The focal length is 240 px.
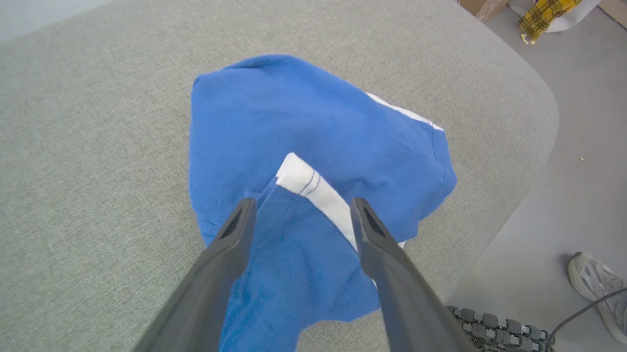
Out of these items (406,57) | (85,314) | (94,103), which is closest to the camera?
(85,314)

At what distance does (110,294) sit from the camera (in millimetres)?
151

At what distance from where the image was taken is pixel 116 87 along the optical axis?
21.0 centimetres

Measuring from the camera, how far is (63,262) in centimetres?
15.1

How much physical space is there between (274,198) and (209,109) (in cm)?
7.4

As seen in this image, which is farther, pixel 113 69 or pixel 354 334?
pixel 113 69

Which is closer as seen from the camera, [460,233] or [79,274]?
[79,274]

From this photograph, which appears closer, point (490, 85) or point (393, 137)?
point (393, 137)

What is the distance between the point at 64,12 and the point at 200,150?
0.979 feet

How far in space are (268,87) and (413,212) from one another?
0.137 m

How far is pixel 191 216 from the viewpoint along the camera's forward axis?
17.7 centimetres

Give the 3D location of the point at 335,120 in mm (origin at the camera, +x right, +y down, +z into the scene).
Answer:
(17, -35, 168)

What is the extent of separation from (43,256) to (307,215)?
178 mm

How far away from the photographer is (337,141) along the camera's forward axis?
16.3 centimetres

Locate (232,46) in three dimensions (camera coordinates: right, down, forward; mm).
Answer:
(-82, -132, 251)

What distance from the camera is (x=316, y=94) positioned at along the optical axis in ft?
0.590

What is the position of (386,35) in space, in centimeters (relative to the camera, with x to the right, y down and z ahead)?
(9.9, -17.8, 30.9)

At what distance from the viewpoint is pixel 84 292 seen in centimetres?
14.8

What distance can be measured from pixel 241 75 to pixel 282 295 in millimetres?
144

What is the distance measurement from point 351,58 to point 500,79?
0.223m

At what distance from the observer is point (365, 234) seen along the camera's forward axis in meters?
0.079

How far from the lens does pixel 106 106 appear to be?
0.200m

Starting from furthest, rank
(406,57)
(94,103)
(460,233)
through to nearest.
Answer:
(406,57) > (460,233) > (94,103)
